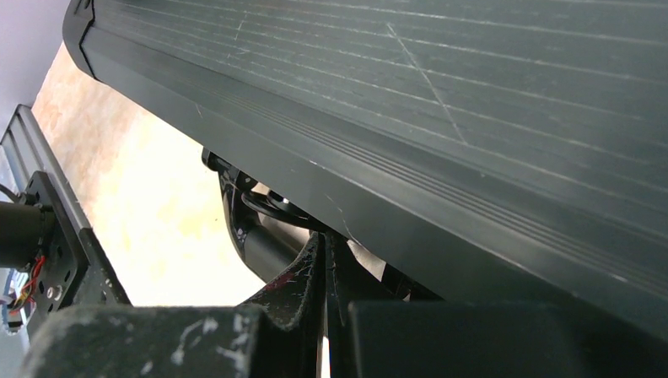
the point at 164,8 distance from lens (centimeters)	12.8
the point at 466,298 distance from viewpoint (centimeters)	5.7
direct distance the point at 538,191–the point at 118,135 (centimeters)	38.6
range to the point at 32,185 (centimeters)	42.2
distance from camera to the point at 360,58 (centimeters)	7.2
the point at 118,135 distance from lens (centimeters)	35.1
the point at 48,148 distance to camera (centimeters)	45.6
